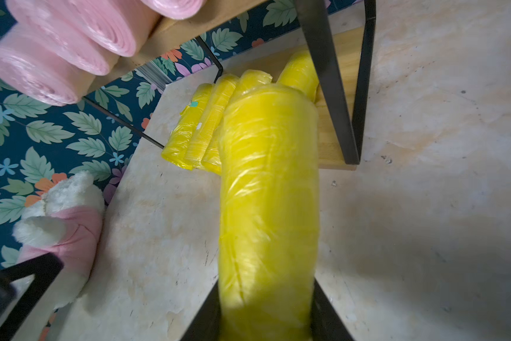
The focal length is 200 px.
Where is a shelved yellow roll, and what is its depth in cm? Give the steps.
Location: (225, 86)
Opposite edges: (193, 166), (227, 74)
Apparent span = sqrt((227 - 193)^2 + (166 - 74)^2) = 98 px
Actual span: about 13.6 cm
Depth = focal length * actual span / apparent span = 200 * 13.6 / 98 = 27.8 cm
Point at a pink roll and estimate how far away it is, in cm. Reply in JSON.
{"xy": [43, 80], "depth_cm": 14.7}
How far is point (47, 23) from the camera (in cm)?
11.9
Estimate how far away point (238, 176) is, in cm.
7.7
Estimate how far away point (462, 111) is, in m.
0.179
